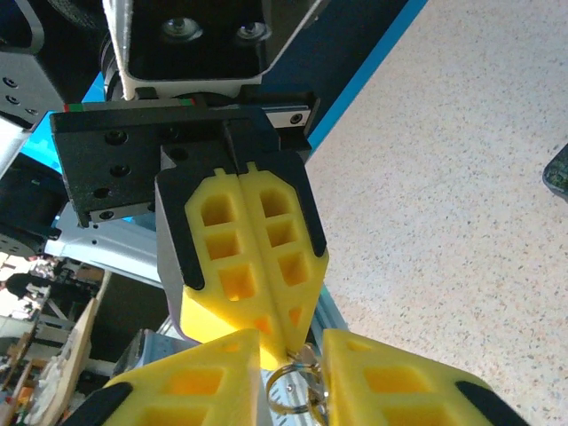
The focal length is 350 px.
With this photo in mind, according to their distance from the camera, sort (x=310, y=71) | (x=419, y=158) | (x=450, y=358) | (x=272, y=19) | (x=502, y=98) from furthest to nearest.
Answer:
(x=310, y=71) → (x=419, y=158) → (x=502, y=98) → (x=450, y=358) → (x=272, y=19)

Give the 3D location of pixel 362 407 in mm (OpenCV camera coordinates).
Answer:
(13, 31, 56)

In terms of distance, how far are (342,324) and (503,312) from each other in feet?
0.644

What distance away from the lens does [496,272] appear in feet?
1.076

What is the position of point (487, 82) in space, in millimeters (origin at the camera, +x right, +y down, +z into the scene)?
(255, -168, 433)

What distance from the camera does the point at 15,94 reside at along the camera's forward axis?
0.583 ft

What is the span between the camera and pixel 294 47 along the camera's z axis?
680 millimetres

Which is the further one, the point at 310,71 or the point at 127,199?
the point at 310,71

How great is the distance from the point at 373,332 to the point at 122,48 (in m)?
0.396

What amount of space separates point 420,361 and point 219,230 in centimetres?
6.5

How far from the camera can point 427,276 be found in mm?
385

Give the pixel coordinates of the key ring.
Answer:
(288, 395)

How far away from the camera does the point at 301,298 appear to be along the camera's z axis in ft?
0.368

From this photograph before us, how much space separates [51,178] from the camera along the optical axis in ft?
1.262

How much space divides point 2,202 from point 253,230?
36.9cm

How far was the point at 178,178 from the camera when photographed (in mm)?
108

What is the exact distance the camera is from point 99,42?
0.181 metres

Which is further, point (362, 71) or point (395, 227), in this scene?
point (362, 71)
